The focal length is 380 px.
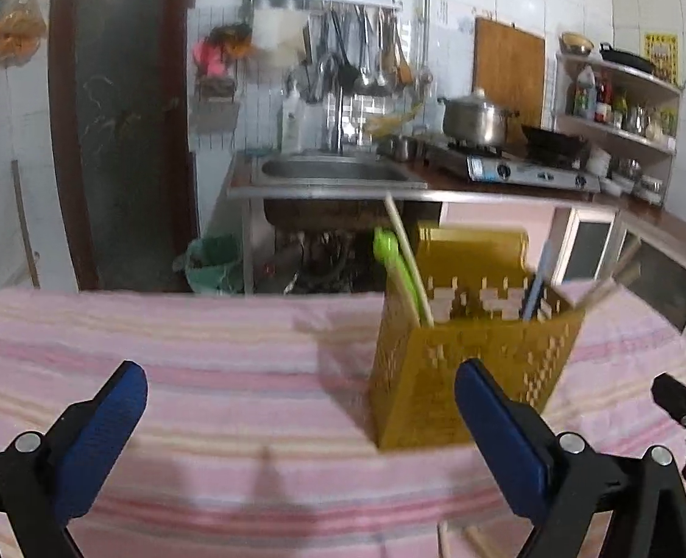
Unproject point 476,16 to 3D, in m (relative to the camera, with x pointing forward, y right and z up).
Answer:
(1.316, 0.645, 1.156)

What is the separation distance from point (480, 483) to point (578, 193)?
1.405 m

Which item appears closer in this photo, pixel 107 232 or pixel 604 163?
pixel 107 232

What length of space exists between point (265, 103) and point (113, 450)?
4.808 ft

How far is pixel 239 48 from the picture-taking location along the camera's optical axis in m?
1.128

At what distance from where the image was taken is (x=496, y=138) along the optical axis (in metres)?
1.183

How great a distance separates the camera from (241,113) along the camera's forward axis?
1.329 metres

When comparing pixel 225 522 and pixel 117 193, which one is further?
pixel 117 193

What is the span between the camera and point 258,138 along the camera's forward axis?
1.390 m

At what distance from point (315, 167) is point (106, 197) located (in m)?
0.950

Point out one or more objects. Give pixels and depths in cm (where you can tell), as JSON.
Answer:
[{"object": "blue-grey handle", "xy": [540, 279], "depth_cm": 30.8}, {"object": "steel pot", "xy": [472, 118], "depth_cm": 115.4}, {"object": "tabletop", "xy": [177, 359], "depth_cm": 34.6}, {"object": "dark brown door", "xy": [122, 83], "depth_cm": 116.6}, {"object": "metal sink", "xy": [335, 172]}, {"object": "gas stove", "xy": [524, 169], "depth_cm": 116.1}]

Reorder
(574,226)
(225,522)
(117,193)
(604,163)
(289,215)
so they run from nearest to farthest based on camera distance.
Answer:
(225,522)
(289,215)
(574,226)
(117,193)
(604,163)

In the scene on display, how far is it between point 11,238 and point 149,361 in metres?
1.527

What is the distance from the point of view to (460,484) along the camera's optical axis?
257 mm

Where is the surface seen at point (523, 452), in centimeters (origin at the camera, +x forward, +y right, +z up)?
(7.3, 4.3, -4.0)

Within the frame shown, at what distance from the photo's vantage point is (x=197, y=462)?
25.0 centimetres

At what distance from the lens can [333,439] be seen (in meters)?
0.292

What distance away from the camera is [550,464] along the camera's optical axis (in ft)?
0.219
